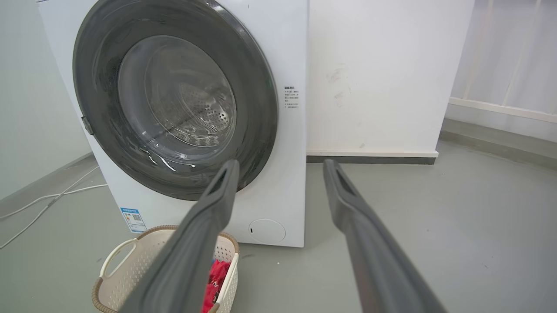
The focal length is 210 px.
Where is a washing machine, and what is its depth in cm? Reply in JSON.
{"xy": [182, 68], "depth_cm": 49.2}
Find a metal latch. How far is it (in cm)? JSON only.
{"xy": [84, 118], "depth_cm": 51.0}
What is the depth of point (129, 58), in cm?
48.3
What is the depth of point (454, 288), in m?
0.555
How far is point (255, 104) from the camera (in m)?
0.440
